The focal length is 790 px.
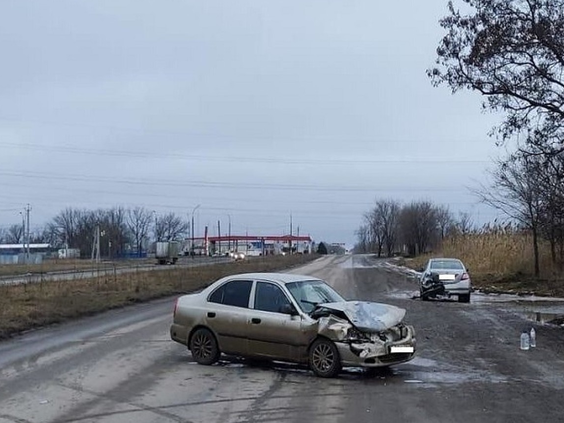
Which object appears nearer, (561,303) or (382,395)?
(382,395)

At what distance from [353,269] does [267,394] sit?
183 ft

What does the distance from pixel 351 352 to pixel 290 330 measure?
1068 mm

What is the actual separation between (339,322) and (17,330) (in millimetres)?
10069

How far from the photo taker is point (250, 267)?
198ft

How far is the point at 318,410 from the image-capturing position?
9001 mm

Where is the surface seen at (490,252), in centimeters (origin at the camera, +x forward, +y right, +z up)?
(4555, 1205, -239)

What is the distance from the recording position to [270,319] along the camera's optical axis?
39.9 ft

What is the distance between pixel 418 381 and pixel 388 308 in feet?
5.48

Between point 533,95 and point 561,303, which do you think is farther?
point 561,303

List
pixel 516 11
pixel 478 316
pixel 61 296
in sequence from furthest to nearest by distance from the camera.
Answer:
1. pixel 61 296
2. pixel 478 316
3. pixel 516 11

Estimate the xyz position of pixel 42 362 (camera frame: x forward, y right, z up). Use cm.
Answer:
(1318, -400, -252)

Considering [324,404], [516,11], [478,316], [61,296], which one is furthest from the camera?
[61,296]

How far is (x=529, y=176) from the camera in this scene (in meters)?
30.5

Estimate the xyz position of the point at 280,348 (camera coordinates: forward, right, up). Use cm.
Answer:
(1200, -3, -209)

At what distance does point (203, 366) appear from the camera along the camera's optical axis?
41.7 feet

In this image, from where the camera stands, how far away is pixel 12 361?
1342 centimetres

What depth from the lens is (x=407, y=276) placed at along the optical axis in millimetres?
53161

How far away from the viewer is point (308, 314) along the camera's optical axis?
11.9 m

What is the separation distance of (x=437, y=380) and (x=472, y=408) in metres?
2.21

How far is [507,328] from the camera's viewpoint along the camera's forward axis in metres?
18.8

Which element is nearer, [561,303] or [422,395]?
[422,395]

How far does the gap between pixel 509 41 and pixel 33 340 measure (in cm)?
1276
